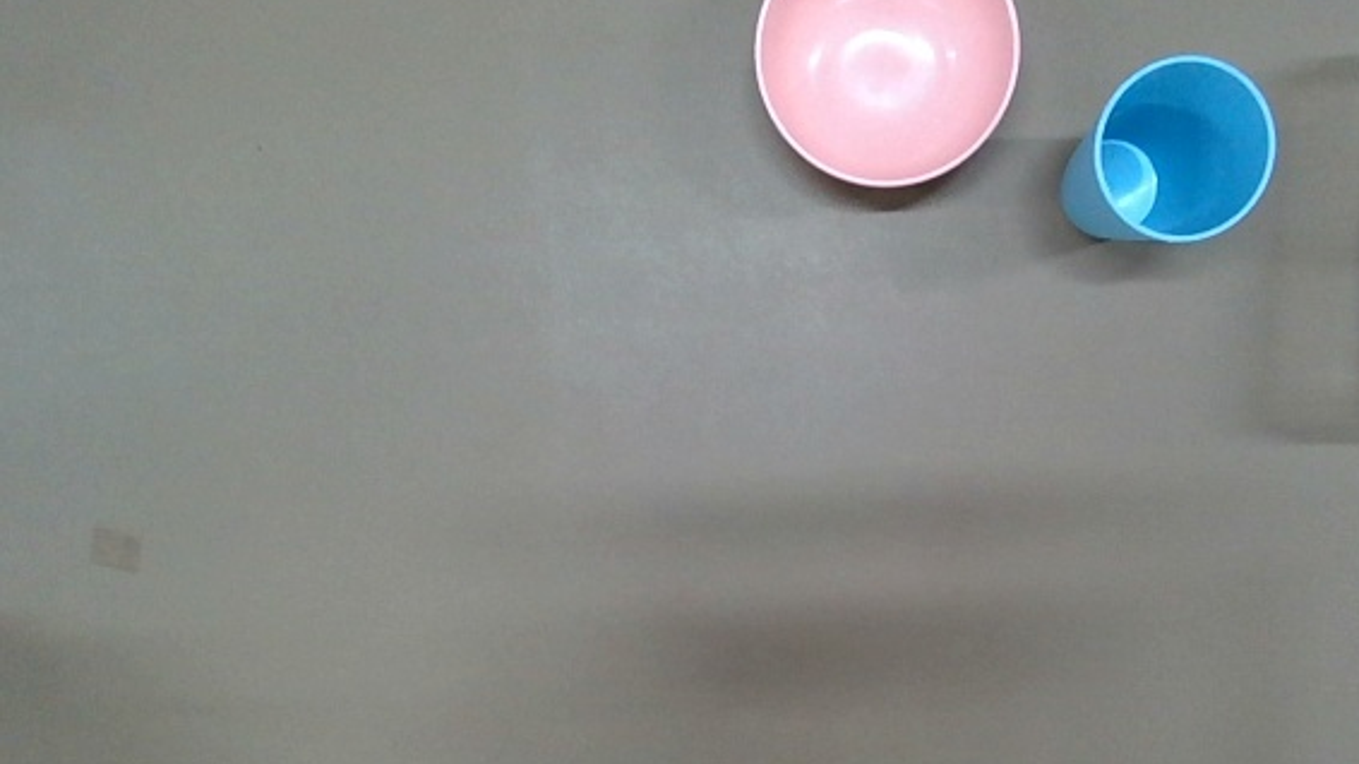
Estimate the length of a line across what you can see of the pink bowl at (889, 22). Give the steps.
Real size ~ 13.6 cm
Opposite edges: (757, 49), (1019, 49)
Apparent size = 1019 - 757 = 262 px
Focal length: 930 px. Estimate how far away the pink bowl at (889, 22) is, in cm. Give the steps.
Depth = focal length * real size / apparent size = 930 * 13.6 / 262 = 48.3 cm
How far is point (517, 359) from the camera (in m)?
0.55
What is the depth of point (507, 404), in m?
0.56
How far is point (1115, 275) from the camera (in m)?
0.54
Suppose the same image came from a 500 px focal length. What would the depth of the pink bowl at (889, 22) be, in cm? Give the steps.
Depth = focal length * real size / apparent size = 500 * 13.6 / 262 = 26.0 cm
